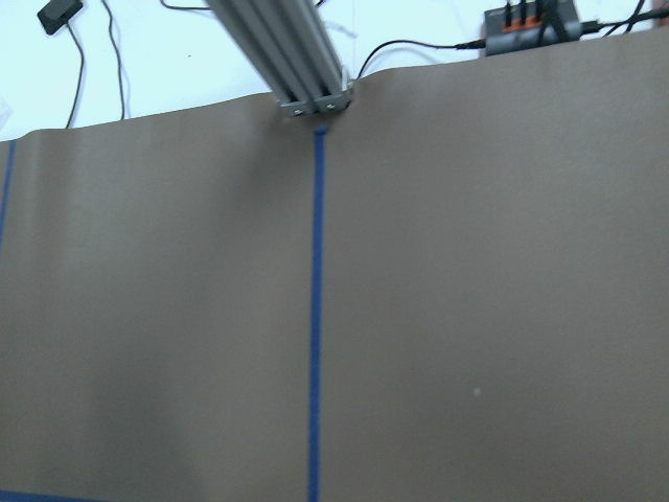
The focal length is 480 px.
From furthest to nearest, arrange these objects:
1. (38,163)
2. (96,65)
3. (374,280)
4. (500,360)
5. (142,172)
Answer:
(96,65) > (38,163) > (142,172) > (374,280) > (500,360)

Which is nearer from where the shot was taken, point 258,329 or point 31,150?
point 258,329

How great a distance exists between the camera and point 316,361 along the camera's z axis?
16.33 inches

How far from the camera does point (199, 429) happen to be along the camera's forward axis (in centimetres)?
42.3

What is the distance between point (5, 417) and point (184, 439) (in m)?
0.193

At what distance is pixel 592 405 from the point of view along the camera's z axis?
36.3cm

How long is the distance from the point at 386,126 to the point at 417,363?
0.215 m

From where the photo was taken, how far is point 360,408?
39.8cm

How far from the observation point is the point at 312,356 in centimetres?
41.6

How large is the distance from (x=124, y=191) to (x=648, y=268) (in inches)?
18.94

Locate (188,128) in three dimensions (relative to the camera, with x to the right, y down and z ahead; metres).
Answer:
(-0.150, -0.124, 0.494)

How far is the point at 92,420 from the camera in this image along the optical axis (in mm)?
447

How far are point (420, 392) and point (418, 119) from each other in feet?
0.789

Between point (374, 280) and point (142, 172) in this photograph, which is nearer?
point (374, 280)

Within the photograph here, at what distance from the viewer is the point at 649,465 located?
0.346 m

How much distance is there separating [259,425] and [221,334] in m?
0.087

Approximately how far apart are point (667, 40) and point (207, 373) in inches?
19.42

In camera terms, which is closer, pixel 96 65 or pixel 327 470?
pixel 327 470

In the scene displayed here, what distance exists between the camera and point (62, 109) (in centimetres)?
63.6

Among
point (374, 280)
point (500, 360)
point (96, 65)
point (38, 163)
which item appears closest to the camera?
point (500, 360)

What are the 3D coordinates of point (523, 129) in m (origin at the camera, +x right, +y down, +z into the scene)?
(0.164, -0.105, 0.420)

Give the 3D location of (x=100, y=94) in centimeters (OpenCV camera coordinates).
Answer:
(-30.4, -20.1, 62.5)

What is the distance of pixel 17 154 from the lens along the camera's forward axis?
21.15 inches
